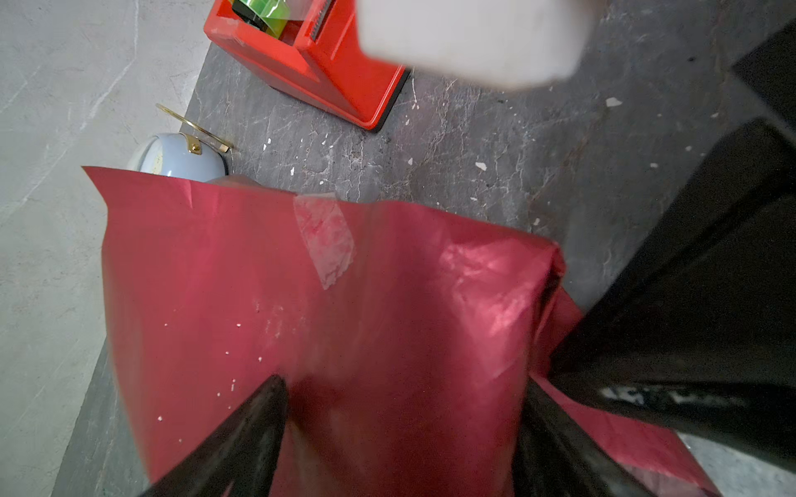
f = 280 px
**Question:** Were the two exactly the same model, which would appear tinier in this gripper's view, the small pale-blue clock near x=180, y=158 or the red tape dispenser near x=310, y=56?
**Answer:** the small pale-blue clock

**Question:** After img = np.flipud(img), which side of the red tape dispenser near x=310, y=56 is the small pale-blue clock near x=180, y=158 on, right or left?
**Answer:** left

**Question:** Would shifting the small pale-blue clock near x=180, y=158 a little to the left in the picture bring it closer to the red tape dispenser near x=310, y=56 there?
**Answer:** no

